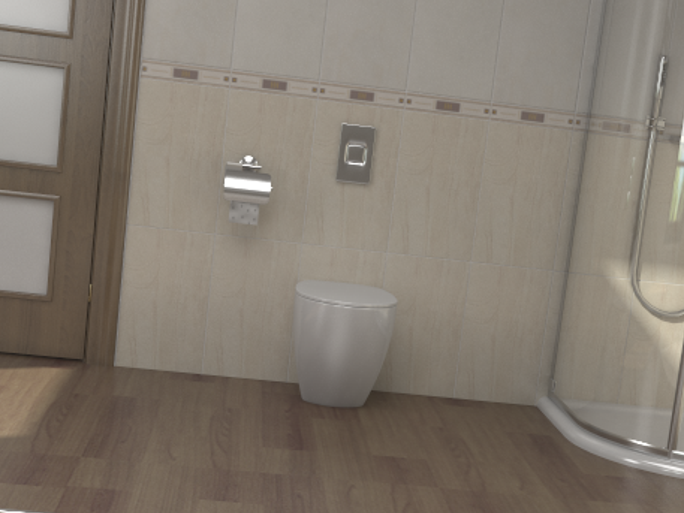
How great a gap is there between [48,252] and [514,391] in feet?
5.66

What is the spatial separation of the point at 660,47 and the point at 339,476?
165 centimetres

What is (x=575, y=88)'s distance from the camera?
468 cm

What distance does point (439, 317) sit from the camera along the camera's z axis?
475cm

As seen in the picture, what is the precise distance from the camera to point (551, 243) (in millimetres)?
4745

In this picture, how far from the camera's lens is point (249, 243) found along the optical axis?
4.68m

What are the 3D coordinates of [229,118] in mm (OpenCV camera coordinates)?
(-384, -471, 4620)

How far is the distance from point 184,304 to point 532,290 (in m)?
1.24

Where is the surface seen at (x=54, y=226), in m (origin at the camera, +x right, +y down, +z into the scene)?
(-0.99, -0.10, 4.64)

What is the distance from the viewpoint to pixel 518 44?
183 inches

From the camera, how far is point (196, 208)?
4.65 meters

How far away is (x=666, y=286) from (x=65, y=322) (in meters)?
2.07

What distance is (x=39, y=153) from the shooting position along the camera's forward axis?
182 inches

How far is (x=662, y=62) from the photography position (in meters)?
4.06

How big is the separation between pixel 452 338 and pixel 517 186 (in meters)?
0.59

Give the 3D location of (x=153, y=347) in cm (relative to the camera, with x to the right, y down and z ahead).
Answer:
(-66, 32, 470)

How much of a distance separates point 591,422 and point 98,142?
75.6 inches

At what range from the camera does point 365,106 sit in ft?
15.2
